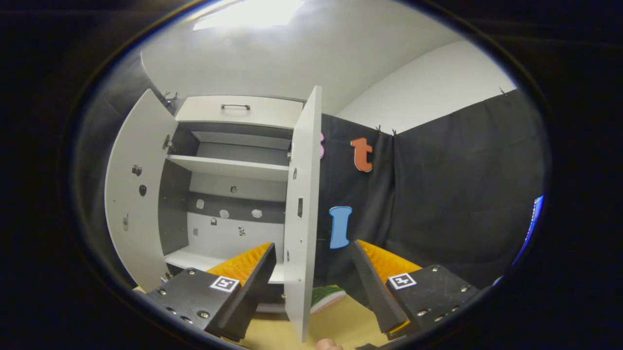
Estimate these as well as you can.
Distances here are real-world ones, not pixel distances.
- direct distance the spot at (x=261, y=160)–the spot at (x=392, y=72): 75.8in.
- closer to viewer the spot at (x=412, y=121) vs the spot at (x=377, y=96): The spot at (x=412, y=121).
- the spot at (x=392, y=72) depth estimate: 50.7in.
- farther from lens, the spot at (x=431, y=98) or the spot at (x=338, y=103): The spot at (x=338, y=103).
